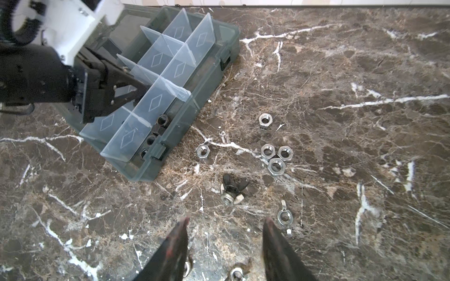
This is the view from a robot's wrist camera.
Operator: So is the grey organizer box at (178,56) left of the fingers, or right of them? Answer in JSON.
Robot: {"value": "left"}
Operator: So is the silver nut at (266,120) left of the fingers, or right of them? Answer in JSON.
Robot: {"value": "right"}
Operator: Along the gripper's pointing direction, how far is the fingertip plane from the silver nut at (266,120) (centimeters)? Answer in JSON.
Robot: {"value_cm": 19.0}
